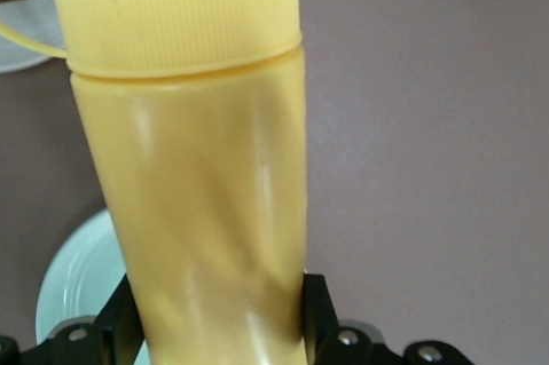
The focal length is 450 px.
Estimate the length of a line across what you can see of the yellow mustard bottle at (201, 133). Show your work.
Actual size ≈ 4.4 cm
Opposite edges: (90, 143), (304, 125)
Apparent size = √((304 - 90)² + (143 - 125)²) = 215 px
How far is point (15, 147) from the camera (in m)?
0.32
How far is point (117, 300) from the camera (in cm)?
13.5
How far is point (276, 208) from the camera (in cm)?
9.4
